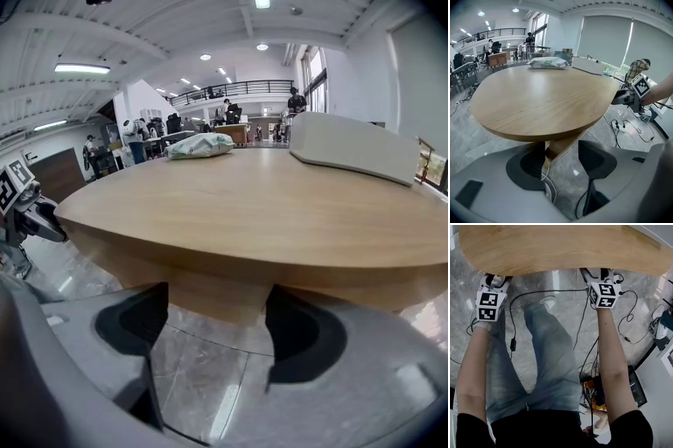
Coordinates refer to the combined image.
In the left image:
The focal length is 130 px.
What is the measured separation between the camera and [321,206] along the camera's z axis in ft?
0.27

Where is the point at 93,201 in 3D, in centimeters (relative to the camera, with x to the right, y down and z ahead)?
(-17.4, -2.9, 13.0)

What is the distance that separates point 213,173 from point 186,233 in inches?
4.72

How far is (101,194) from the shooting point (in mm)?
152

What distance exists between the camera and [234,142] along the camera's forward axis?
2.44 m

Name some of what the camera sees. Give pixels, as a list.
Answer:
- flat white box [354, 144]

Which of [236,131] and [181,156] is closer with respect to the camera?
[181,156]

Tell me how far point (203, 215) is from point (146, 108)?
20.135 ft

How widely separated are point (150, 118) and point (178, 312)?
6.05 meters

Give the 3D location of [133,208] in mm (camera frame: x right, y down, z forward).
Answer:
(-76, -13, 97)

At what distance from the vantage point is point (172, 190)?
12.4 centimetres

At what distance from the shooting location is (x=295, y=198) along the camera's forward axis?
0.304 ft

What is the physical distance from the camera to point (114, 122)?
3245 mm

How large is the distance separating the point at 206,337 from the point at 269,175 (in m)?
0.48

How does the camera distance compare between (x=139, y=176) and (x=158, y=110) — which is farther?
(x=158, y=110)

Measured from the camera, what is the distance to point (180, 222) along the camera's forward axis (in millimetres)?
75

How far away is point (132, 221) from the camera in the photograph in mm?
79

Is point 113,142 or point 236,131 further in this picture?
point 113,142
